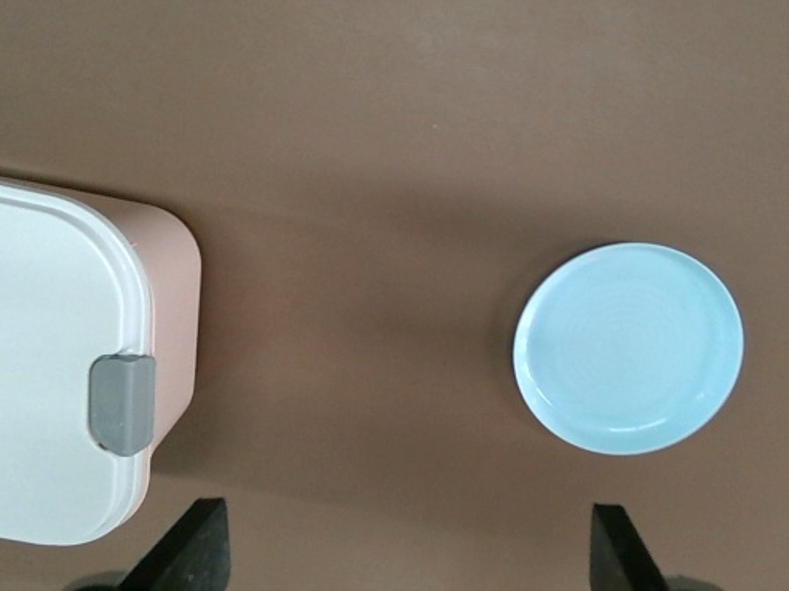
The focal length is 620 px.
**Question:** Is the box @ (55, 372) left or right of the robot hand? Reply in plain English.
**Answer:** Left, I think.

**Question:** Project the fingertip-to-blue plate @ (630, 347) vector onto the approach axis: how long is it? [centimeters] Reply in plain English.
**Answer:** Around 35.4 cm to go.

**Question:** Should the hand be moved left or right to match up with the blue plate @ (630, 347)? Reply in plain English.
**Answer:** My answer: right.

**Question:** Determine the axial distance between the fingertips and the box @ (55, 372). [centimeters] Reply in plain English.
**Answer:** It's 21.2 cm.

